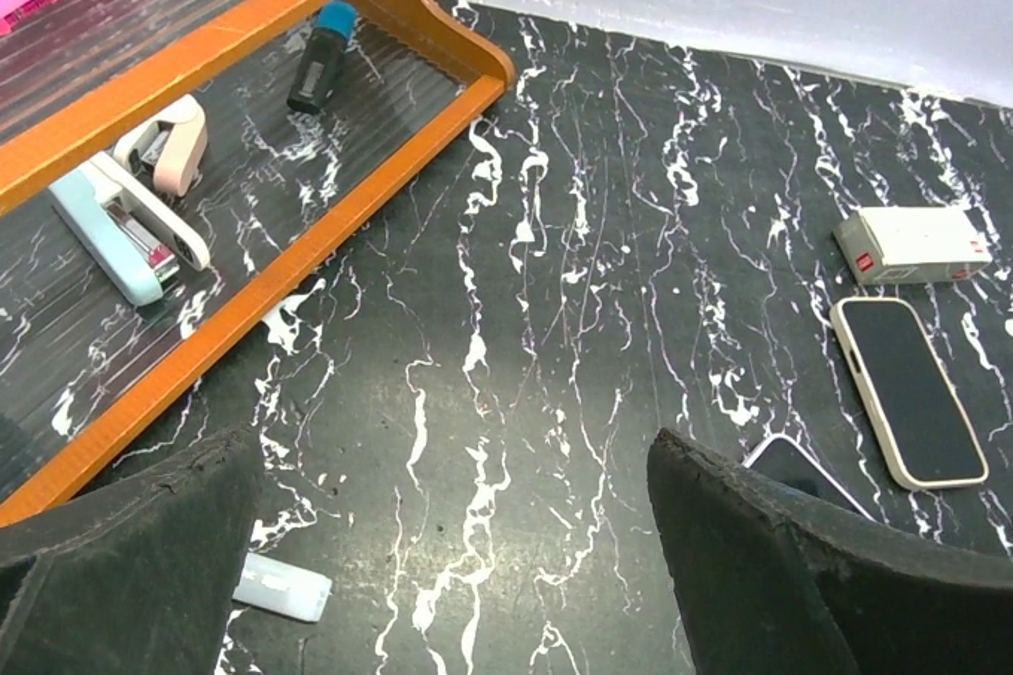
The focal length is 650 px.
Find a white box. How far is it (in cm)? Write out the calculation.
Pixel: (907, 245)
Edge pixels: (840, 245), (985, 245)
Size in the image = 985 - 840 = 145 px
Physical size ≈ 11.9 cm
Depth = focal length × physical size / size in the image = 650 × 11.9 / 145 = 53.3 cm
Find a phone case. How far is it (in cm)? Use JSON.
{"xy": [907, 480], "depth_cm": 43.7}
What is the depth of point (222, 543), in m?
0.125
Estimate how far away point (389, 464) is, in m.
0.378
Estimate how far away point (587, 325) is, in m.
0.450
